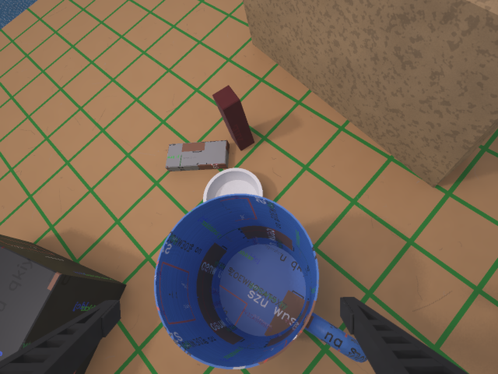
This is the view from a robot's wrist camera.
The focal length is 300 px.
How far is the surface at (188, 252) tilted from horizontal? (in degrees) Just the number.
86

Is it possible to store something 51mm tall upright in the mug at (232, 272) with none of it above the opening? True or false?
True

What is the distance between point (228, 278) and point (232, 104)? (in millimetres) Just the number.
149

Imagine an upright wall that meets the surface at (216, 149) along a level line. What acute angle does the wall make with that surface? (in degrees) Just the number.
90

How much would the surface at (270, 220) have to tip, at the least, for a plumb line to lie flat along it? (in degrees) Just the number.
4

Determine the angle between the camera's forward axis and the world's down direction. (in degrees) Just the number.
26

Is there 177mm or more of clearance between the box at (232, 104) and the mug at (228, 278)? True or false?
False

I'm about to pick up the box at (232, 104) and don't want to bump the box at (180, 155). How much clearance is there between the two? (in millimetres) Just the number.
6

